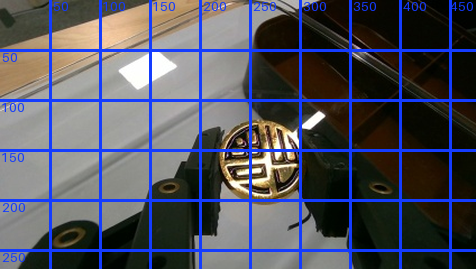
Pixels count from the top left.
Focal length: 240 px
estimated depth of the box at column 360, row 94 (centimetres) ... 28.8
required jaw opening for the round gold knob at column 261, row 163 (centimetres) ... 3.1
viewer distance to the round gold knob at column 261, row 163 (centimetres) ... 9.1
